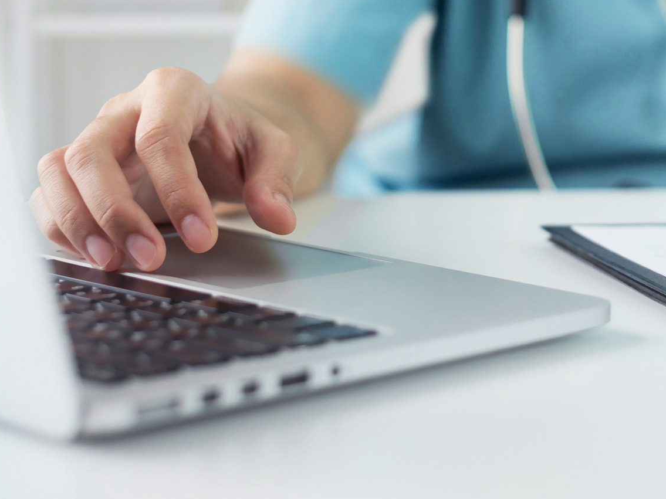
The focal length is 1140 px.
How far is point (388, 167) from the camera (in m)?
0.81
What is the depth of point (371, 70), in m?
0.72
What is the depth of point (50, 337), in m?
0.25
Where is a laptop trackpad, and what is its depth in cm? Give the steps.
Pixel: (253, 262)
Opposite edges: (124, 268), (384, 262)
Size in the image = sqrt((384 - 124)^2 + (268 - 262)^2) = 260 px
True size: about 8.8 cm
Distance from the camera = focal length * true size / size in the image = 1140 * 8.8 / 260 = 38.6 cm
